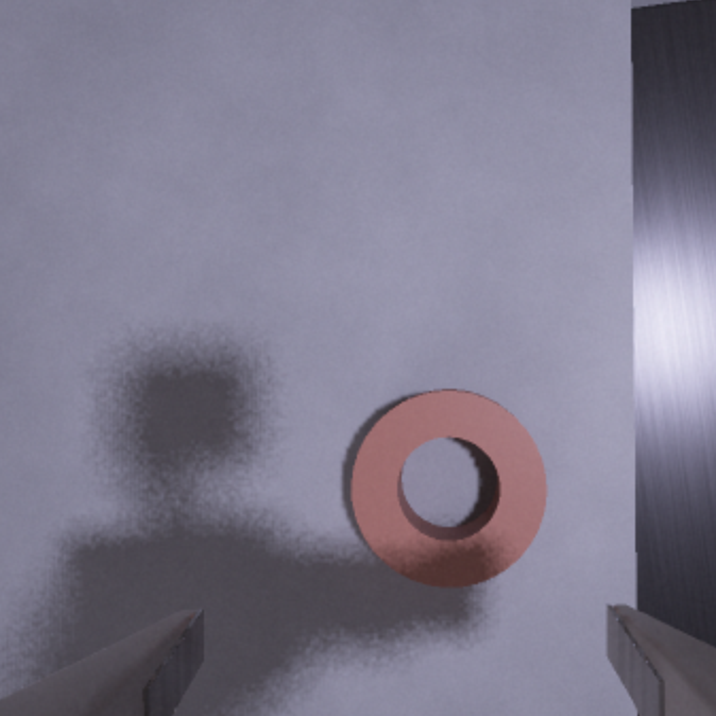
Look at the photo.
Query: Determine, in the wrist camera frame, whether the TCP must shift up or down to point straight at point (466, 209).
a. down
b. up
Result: b
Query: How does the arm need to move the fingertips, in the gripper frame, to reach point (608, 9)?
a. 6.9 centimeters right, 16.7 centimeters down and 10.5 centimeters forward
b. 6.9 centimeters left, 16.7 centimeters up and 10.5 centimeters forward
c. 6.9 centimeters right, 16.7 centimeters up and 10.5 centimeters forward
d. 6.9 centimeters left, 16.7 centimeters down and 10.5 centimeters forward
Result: c
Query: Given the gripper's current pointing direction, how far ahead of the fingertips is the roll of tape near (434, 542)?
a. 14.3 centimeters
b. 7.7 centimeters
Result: b
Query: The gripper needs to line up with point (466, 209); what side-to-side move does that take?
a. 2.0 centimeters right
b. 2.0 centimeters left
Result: a
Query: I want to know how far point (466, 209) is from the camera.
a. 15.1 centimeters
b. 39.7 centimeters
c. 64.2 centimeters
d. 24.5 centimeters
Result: d
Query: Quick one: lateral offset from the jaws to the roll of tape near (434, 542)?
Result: 0.9 centimeters right
